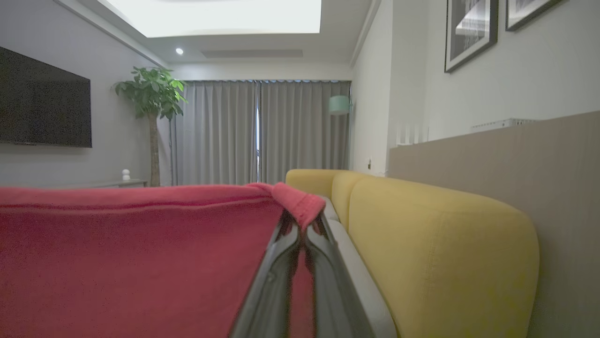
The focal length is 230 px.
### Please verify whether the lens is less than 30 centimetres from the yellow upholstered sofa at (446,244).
Nope.

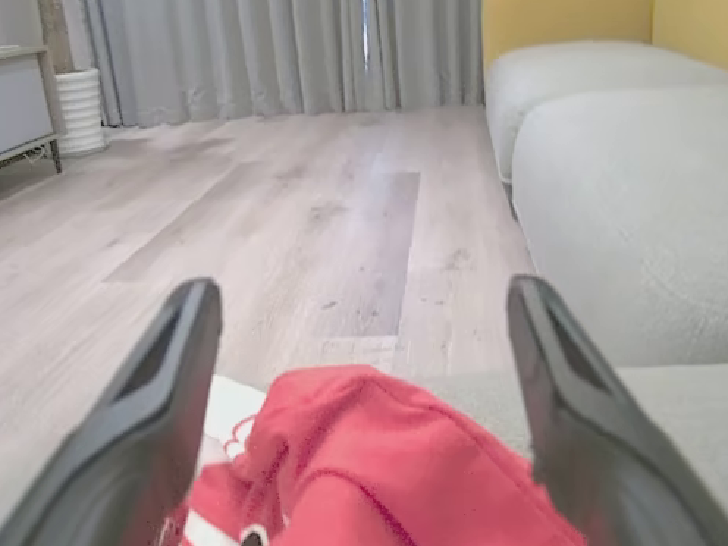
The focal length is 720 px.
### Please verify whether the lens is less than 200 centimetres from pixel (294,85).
Nope.

